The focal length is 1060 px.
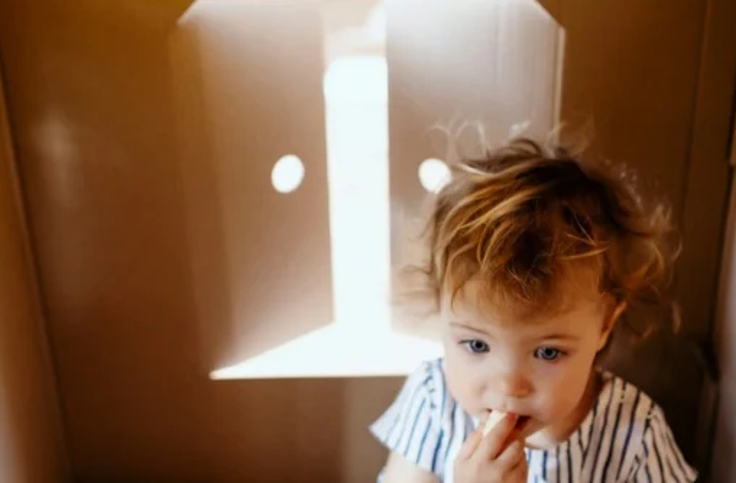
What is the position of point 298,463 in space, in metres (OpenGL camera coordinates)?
(-0.07, -0.23, -1.11)

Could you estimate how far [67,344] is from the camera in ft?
3.48

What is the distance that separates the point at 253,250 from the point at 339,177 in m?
0.11

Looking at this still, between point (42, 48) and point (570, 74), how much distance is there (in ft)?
1.53

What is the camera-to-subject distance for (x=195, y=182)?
1.00 meters

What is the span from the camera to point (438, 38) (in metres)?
0.96

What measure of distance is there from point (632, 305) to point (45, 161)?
564mm

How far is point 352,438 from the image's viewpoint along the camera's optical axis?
110 centimetres

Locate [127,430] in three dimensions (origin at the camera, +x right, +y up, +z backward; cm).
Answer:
(-25, -20, -110)

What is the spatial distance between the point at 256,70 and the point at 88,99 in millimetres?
152

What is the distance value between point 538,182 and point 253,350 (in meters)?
0.39

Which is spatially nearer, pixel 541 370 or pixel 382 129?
pixel 541 370

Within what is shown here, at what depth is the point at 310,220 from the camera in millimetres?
1040

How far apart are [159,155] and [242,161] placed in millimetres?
76

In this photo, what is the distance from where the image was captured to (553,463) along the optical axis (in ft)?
2.93

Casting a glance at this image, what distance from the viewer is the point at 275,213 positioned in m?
1.03

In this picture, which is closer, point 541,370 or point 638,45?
point 541,370

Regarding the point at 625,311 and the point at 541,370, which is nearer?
the point at 541,370

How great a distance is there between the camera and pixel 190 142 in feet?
3.23

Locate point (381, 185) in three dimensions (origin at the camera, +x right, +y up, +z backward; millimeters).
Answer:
(13, 54, -1039)

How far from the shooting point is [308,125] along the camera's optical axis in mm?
1001
